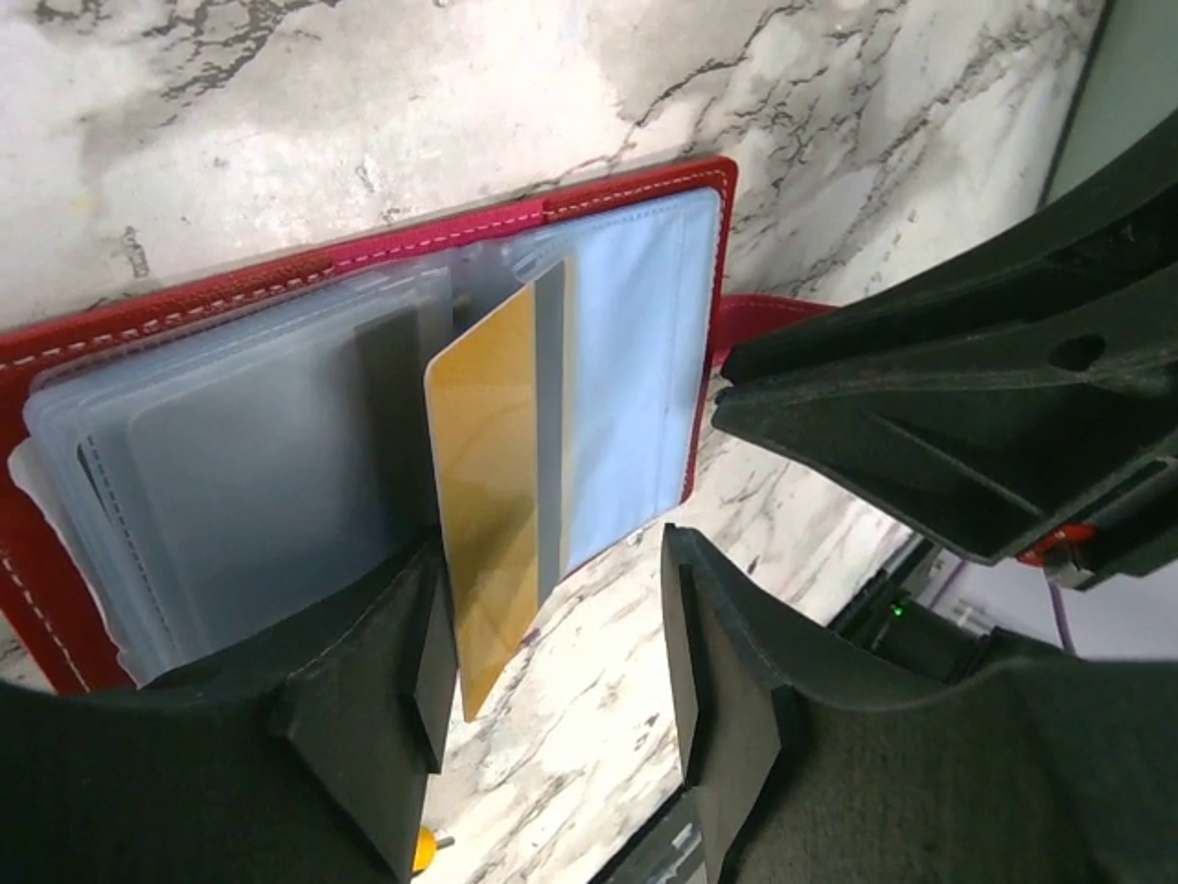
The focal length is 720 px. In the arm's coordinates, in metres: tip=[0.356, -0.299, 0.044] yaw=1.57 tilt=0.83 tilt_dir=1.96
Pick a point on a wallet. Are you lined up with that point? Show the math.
Wallet: at (230, 441)
Where the gripper would land, going straight down: (532, 522)
Error right in the image ≈ -0.051 m
Error up in the image ≈ 0.042 m
Image right, in the arm's axes = (cos(yaw), sin(yaw)) = (cos(1.57), sin(1.57)) = (0.001, 1.000)
Image up, in the arm's axes = (-sin(yaw), cos(yaw)) = (-1.000, 0.001)
Move = error right * image right + error up * image up = -0.051 * (0.001, 1.000) + 0.042 * (-1.000, 0.001) = (-0.042, -0.051) m
Goal = tip + move = (0.356, -0.299) + (-0.042, -0.051) = (0.314, -0.350) m
Distance to move = sqrt((-0.042)^2 + (-0.051)^2) = 0.066 m
Lined up (within 0.02 m)? 0.066 >= 0.02, so no
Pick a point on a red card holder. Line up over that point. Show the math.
Red card holder: at (46, 603)
Where the gripper would land, going straight down: (532, 522)
Error right in the image ≈ -0.079 m
Error up in the image ≈ 0.025 m (measured parallel to the ground, though from here the point appears below the landing spot)
Image right, in the arm's axes = (cos(yaw), sin(yaw)) = (cos(1.57), sin(1.57)) = (0.001, 1.000)
Image up, in the arm's axes = (-sin(yaw), cos(yaw)) = (-1.000, 0.001)
Move = error right * image right + error up * image up = -0.079 * (0.001, 1.000) + 0.025 * (-1.000, 0.001) = (-0.025, -0.079) m
Goal = tip + move = (0.356, -0.299) + (-0.025, -0.079) = (0.331, -0.378) m
Distance to move = sqrt((-0.025)^2 + (-0.079)^2) = 0.083 m
Lined up already (within 0.02 m)? 0.083 >= 0.02, so no
